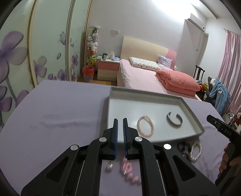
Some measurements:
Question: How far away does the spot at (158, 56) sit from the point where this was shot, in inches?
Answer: 78.2 in.

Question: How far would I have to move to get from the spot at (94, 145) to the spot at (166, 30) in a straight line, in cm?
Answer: 261.1 cm.

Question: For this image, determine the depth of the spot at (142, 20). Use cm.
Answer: 153.9 cm.

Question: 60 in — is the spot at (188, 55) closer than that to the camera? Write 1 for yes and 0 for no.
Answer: 0

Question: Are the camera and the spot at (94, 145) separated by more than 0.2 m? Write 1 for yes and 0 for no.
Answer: 0

